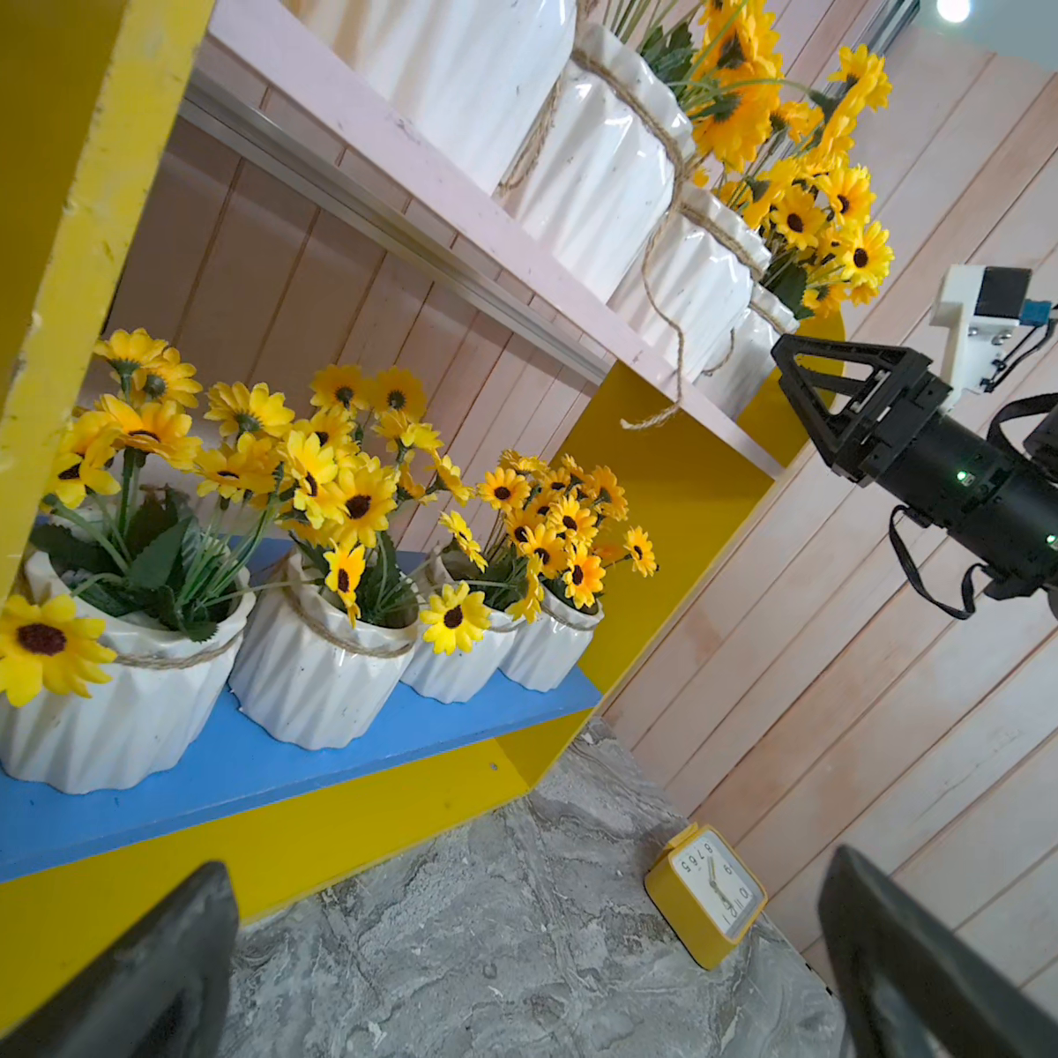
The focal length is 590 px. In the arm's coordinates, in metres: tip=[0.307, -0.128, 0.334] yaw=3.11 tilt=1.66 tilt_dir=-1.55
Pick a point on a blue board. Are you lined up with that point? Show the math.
Blue board: pixel (11, 828)
Spot straight below the gripper: below the image
Error right in the image ~ -0.119 m
Error up in the image ~ 0.098 m
Image right, in the arm's axes = (cos(yaw), sin(yaw)) = (cos(3.11), sin(3.11)) = (-1.000, 0.032)
Image up, in the arm's axes = (-sin(yaw), cos(yaw)) = (-0.032, -1.000)
Move = error right * image right + error up * image up = -0.119 * (-1.000, 0.032) + 0.098 * (-0.032, -1.000) = (0.116, -0.102) m
Target = tip + move = (0.307, -0.128) + (0.116, -0.102) = (0.423, -0.230) m
Distance to move = sqrt(0.116**2 + (-0.102)**2) = 0.154 m
Lined up (within 0.02 m)? 0.154 >= 0.02, so no
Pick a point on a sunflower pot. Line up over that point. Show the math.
Sunflower pot: pixel (76, 743)
Spot straight below the gripper: below the image
Error right in the image ~ -0.115 m
Error up in the image ~ 0.115 m
Image right, in the arm's axes = (cos(yaw), sin(yaw)) = (cos(3.11), sin(3.11)) = (-1.000, 0.032)
Image up, in the arm's axes = (-sin(yaw), cos(yaw)) = (-0.032, -1.000)
Move = error right * image right + error up * image up = -0.115 * (-1.000, 0.032) + 0.115 * (-0.032, -1.000) = (0.111, -0.119) m
Target = tip + move = (0.307, -0.128) + (0.111, -0.119) = (0.418, -0.247) m
Distance to move = sqrt(0.111**2 + (-0.119)**2) = 0.163 m
Lined up to begin with (within 0.02 m)? 0.163 >= 0.02, so no
